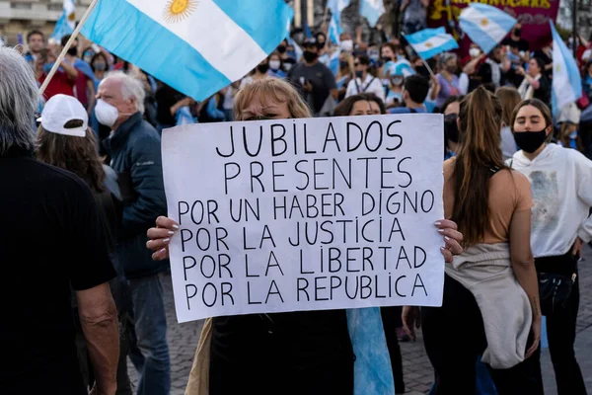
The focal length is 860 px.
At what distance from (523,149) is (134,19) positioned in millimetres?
2275

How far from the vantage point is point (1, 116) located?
2391 mm

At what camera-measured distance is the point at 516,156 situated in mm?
5035

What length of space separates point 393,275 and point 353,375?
14.8 inches

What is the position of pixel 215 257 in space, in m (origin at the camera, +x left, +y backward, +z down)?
(0.27, -2.92, 0.20)

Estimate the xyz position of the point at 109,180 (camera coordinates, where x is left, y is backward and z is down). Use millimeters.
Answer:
(957, -4426, -88)

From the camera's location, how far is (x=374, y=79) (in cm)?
1238

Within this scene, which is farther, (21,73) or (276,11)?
(276,11)

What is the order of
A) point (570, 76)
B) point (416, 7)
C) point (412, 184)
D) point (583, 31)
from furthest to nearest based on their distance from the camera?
point (583, 31)
point (416, 7)
point (570, 76)
point (412, 184)

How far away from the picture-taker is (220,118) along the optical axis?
12242 mm

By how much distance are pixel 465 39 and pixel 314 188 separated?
1707 cm

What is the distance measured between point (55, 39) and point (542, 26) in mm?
11009

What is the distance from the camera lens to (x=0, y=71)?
94.0 inches

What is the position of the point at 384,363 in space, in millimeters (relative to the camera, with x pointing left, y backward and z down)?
(-303, -2967, 570)

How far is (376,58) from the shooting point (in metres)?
17.6

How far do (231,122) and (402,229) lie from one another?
2.25 ft

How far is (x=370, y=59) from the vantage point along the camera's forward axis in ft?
55.0

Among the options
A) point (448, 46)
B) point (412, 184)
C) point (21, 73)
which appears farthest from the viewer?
point (448, 46)

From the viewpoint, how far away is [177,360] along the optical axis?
6.14 meters

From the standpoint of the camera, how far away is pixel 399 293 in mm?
2975

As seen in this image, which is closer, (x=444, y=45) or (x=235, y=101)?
(x=235, y=101)

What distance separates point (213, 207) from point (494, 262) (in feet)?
5.44

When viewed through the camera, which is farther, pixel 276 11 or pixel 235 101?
pixel 276 11
